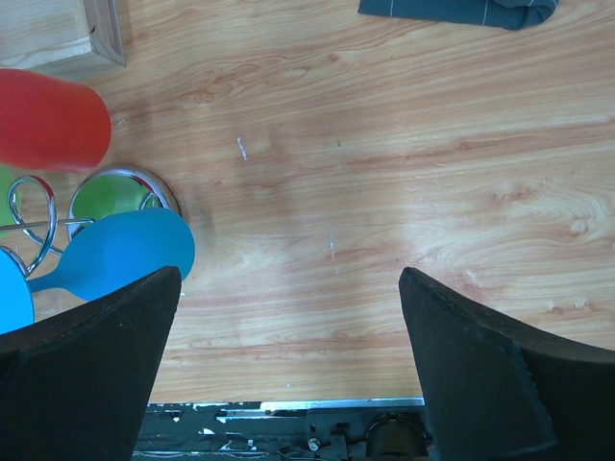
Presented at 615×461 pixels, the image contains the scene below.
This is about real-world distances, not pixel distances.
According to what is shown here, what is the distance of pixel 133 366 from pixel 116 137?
1.340 feet

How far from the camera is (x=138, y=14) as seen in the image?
1.397ft

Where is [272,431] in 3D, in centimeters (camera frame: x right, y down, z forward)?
(-3.8, 24.3, 44.2)

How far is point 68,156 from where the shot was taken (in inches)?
12.23

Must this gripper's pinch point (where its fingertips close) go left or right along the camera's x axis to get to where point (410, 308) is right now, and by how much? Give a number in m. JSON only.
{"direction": "right", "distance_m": 0.046}

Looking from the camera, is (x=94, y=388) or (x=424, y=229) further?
(x=424, y=229)

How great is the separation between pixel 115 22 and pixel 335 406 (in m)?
0.506

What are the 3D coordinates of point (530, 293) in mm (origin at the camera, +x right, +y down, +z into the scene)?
(225, 65, 368)

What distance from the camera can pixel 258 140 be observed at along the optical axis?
41.1cm

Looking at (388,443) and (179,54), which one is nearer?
(388,443)

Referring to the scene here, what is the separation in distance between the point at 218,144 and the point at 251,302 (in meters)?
0.183

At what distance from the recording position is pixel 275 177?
411mm

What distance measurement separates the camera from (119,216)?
30.4cm

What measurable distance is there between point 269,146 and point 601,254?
0.345m

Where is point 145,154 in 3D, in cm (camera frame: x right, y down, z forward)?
(-18.8, -8.8, 44.1)

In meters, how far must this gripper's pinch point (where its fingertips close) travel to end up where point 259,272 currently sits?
0.281

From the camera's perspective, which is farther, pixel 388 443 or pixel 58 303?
pixel 58 303

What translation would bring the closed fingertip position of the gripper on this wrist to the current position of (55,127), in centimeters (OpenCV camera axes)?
(-18.8, -9.8, 13.9)

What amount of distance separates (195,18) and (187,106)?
3.77 inches

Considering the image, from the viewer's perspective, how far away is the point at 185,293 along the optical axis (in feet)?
1.467

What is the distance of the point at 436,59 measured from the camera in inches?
14.39

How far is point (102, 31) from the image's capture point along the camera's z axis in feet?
1.319

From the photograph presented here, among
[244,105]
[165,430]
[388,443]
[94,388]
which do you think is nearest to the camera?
[94,388]

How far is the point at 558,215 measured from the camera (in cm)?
35.6

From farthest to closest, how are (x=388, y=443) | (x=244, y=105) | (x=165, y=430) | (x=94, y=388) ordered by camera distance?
(x=165, y=430)
(x=244, y=105)
(x=388, y=443)
(x=94, y=388)

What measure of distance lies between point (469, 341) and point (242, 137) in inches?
14.39

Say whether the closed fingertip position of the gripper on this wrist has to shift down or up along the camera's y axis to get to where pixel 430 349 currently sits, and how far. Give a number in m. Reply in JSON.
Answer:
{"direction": "down", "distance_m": 0.018}
